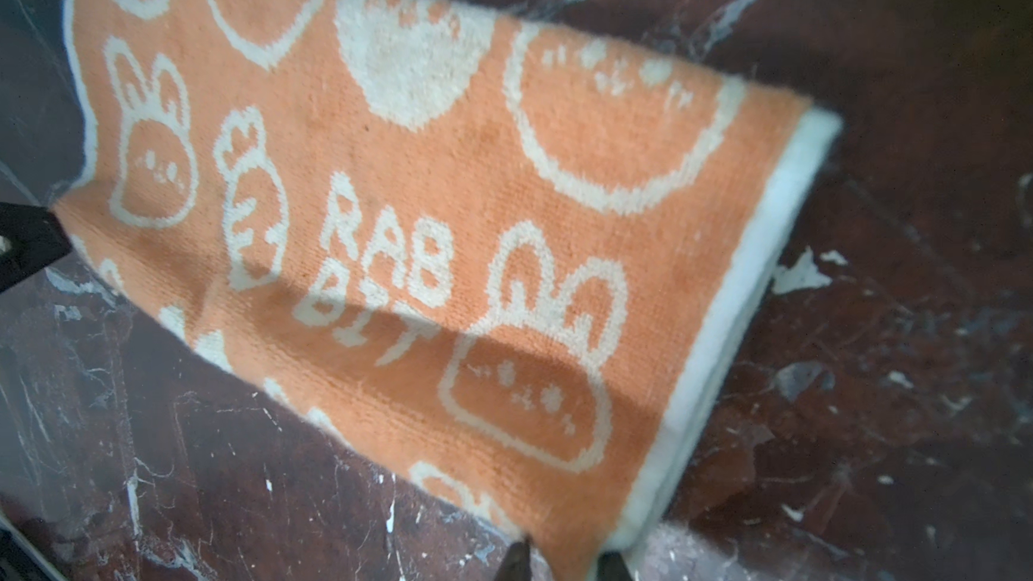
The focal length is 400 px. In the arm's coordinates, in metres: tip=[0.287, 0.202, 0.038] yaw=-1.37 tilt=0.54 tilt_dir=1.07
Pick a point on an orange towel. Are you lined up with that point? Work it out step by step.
Orange towel: pixel (450, 215)
Going straight down, the gripper lands at: (552, 561)
Gap right in the picture ≈ -0.032 m
Gap up in the picture ≈ 0.077 m
Picture right, in the arm's axes = (cos(yaw), sin(yaw)) = (cos(-1.37), sin(-1.37)) = (0.199, -0.980)
Picture up, in the arm's axes = (-sin(yaw), cos(yaw)) = (0.980, 0.199)
Move = gap right × picture right + gap up × picture up = -0.032 × (0.199, -0.980) + 0.077 × (0.980, 0.199) = (0.069, 0.047) m
Target = tip + move = (0.287, 0.202) + (0.069, 0.047) = (0.356, 0.249) m
Length of the move = √(0.069² + 0.047²) = 0.083 m
Lined up (within 0.02 m)? 0.083 ≥ 0.02, so no
